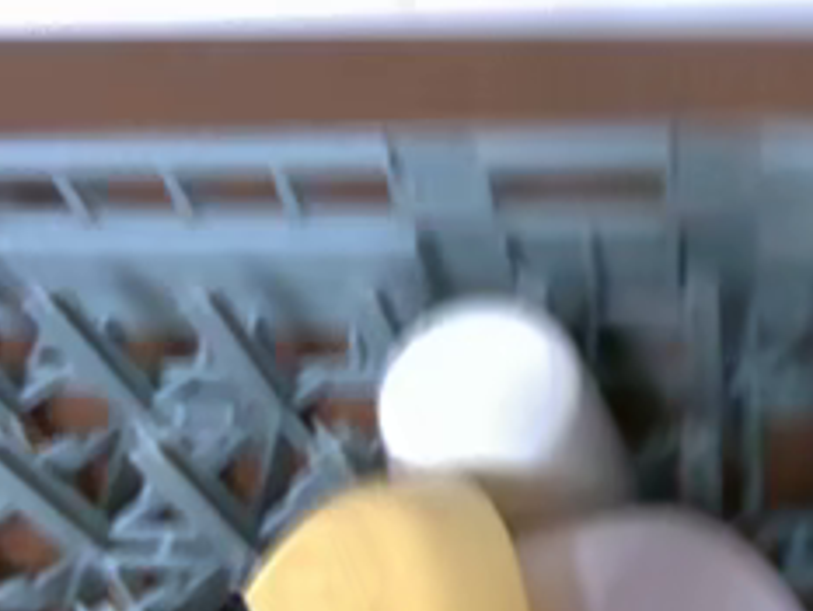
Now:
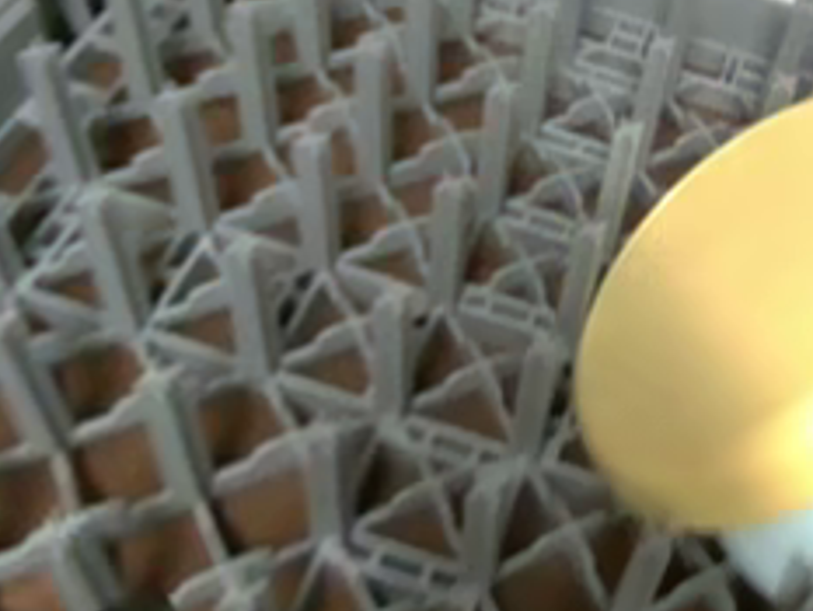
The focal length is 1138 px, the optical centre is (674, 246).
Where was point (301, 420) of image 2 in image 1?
out of view
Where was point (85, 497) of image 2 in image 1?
out of view
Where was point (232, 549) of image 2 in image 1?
out of view
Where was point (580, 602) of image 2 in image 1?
out of view
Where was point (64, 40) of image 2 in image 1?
out of view
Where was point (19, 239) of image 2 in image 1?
out of view
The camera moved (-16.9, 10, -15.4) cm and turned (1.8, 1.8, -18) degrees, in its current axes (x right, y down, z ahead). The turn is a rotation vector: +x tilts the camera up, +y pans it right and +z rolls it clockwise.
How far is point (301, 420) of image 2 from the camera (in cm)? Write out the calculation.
Match in image 1: out of view, so can't triangulate
Depth: about 43.8 cm
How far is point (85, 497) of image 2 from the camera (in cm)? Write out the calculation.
Match in image 1: out of view, so can't triangulate
Depth: about 40.7 cm
